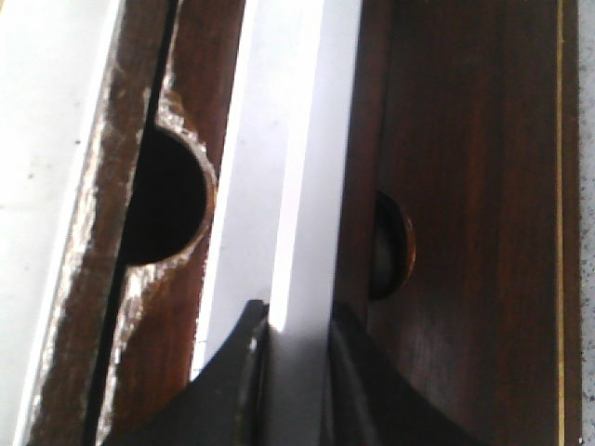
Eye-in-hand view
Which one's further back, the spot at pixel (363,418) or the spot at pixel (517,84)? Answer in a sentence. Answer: Comparing how far the spot at pixel (363,418) and the spot at pixel (517,84) are from the camera, the farther is the spot at pixel (517,84).
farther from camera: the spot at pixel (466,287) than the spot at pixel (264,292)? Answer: Yes.
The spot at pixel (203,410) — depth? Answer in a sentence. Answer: The camera is separated from the spot at pixel (203,410) by 69 mm.
